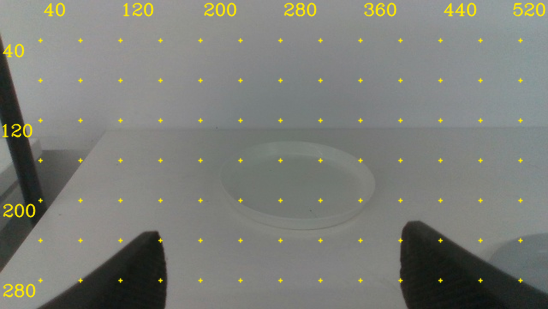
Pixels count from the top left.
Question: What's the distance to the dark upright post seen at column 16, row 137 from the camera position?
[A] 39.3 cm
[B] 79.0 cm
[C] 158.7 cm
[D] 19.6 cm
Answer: [A] 39.3 cm

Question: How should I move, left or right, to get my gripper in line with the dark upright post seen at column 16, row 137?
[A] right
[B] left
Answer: [B] left

